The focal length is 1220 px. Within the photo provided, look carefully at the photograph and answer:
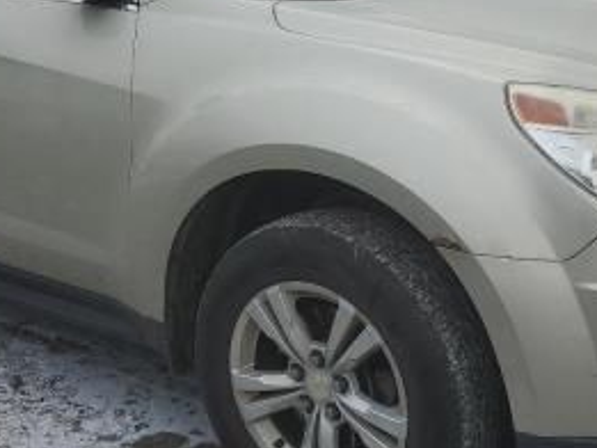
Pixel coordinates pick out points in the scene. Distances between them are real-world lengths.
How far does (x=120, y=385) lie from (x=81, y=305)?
1.82 feet

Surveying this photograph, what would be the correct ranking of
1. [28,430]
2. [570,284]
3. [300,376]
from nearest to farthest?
[570,284] < [300,376] < [28,430]

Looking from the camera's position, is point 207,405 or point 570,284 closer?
point 570,284

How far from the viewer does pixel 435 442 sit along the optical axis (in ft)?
8.45

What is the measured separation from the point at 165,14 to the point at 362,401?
3.46ft

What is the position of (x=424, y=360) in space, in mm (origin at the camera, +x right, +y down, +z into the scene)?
(257, 278, 2537)

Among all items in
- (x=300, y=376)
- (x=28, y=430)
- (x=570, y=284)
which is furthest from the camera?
(x=28, y=430)

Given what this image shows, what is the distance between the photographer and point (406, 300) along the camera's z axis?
8.34 ft

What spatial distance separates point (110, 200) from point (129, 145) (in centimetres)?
16

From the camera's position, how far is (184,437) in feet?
11.2

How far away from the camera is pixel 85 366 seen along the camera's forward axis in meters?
3.88

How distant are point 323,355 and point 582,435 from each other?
23.5 inches

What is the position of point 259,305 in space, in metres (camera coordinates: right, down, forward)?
(-0.09, 0.19, 2.82)

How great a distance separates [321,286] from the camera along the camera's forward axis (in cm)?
268

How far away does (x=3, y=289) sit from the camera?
347 centimetres

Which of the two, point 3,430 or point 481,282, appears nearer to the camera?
point 481,282

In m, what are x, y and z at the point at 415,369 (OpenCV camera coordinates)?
(0.24, 0.30, 2.56)

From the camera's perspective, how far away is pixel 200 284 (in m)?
3.10

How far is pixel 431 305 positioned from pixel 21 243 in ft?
4.29

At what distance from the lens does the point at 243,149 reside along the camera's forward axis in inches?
109

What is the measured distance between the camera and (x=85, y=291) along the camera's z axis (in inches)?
127

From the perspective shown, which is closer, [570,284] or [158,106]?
[570,284]
